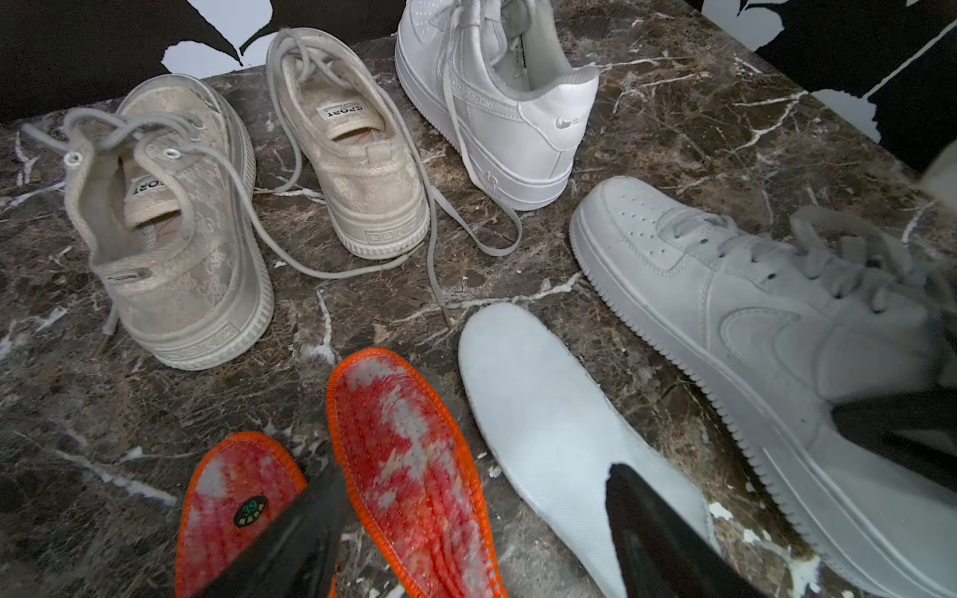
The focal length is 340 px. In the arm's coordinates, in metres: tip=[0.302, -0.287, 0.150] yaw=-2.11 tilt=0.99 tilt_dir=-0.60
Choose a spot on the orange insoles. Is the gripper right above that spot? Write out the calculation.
Orange insoles: at (409, 466)
Where the gripper would land: (453, 488)
Offset right in the picture ~ -0.028 m
Offset up in the picture ~ 0.011 m
Picture right, in the arm's axes = (cos(yaw), sin(yaw)) = (cos(-2.11), sin(-2.11)) = (-0.513, -0.858)
Picture up, in the arm's axes = (-sin(yaw), cos(yaw)) = (0.858, -0.513)
Move = offset right * picture right + offset up * picture up = -0.028 * (-0.513, -0.858) + 0.011 * (0.858, -0.513) = (0.024, 0.018) m
Target = tip + move = (0.302, -0.287) + (0.024, 0.018) = (0.326, -0.269) m
Distance to move = sqrt(0.024**2 + 0.018**2) = 0.030 m
Lined up (within 0.02 m)? 0.030 >= 0.02, so no
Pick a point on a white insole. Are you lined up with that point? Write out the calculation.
White insole: at (543, 414)
Where the gripper would land: (453, 488)
Offset right in the picture ~ 0.057 m
Offset up in the picture ~ 0.039 m
Picture right, in the arm's axes = (cos(yaw), sin(yaw)) = (cos(-2.11), sin(-2.11)) = (-0.513, -0.858)
Picture up, in the arm's axes = (-sin(yaw), cos(yaw)) = (0.858, -0.513)
Move = offset right * picture right + offset up * picture up = 0.057 * (-0.513, -0.858) + 0.039 * (0.858, -0.513) = (0.004, -0.069) m
Target = tip + move = (0.302, -0.287) + (0.004, -0.069) = (0.306, -0.356) m
Distance to move = sqrt(0.004**2 + (-0.069)**2) = 0.069 m
Lined up (within 0.02 m)? 0.069 >= 0.02, so no
